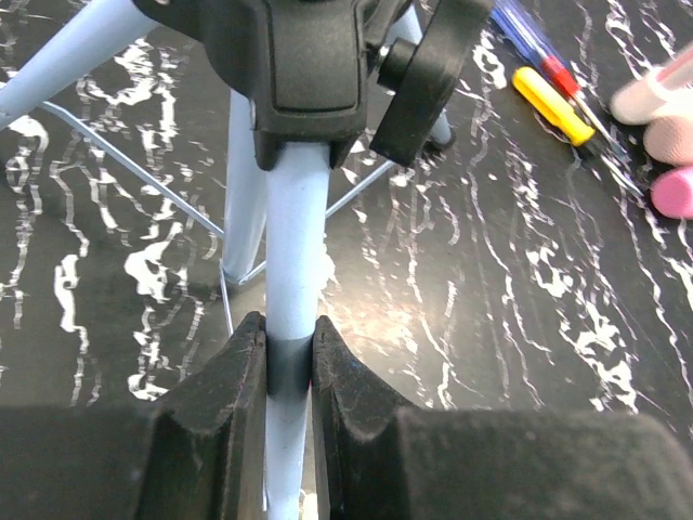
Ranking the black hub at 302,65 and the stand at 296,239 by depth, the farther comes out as the stand.
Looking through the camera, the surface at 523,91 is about 17 inches away.
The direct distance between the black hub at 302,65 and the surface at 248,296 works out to 10 inches.
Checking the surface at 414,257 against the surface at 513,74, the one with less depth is the surface at 414,257.
